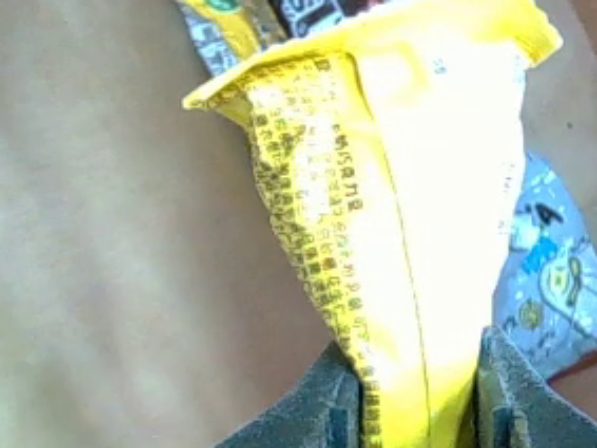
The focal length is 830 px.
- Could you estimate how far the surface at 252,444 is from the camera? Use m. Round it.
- 0.09 metres
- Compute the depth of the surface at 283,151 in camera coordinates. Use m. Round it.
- 0.12 metres
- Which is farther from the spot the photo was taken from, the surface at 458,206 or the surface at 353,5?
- The surface at 353,5
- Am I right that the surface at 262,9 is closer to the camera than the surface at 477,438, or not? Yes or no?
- No
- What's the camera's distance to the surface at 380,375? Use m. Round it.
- 0.12 metres
